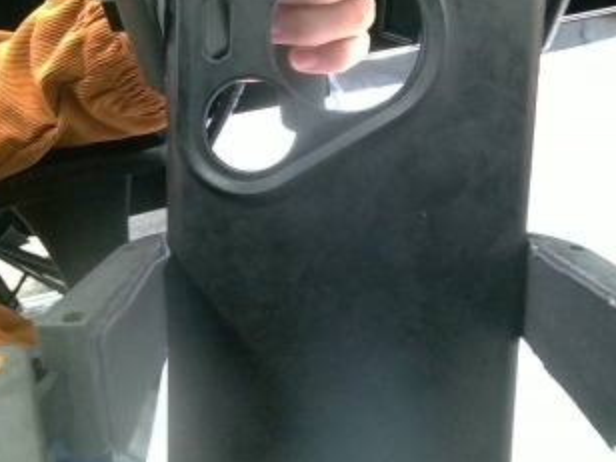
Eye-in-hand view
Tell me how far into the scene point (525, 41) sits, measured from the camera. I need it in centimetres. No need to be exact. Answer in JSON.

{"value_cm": 8}

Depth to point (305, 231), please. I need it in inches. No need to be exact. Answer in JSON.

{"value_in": 3}

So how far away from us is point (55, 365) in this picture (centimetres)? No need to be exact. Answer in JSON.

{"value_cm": 6}

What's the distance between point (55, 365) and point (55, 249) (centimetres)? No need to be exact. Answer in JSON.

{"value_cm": 42}

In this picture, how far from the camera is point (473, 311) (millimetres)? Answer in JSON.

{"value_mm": 81}

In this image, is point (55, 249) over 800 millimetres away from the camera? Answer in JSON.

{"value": false}

